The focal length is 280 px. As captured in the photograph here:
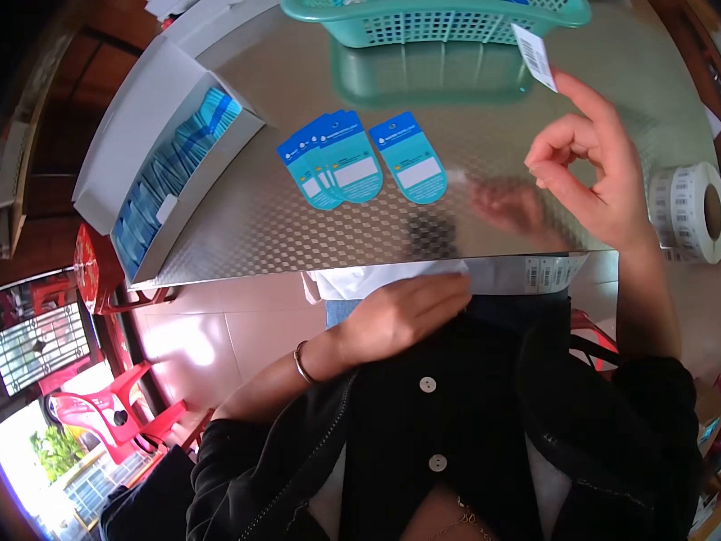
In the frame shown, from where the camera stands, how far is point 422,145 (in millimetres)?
246

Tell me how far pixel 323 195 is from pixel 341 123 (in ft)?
0.250

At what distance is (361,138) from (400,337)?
0.637 feet

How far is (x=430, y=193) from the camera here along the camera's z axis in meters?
0.252

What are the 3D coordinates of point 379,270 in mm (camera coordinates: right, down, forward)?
(24, 0, 362)

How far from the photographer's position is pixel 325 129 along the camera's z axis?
0.254 m

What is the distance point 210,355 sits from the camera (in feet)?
3.476

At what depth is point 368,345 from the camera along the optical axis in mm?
261

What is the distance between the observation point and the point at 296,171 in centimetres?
26.9

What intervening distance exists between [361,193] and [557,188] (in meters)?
0.177

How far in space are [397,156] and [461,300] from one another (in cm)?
15.3

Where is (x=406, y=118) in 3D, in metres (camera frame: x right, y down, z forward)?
(0.043, -0.152, 0.245)

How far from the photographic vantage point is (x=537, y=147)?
13.8 cm

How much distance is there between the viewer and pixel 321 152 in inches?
10.19

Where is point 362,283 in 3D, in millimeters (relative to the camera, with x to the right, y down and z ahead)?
(2, 18, 377)

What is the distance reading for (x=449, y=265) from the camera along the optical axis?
32.5 cm

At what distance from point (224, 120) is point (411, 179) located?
0.221 m

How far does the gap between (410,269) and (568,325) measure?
0.901 feet
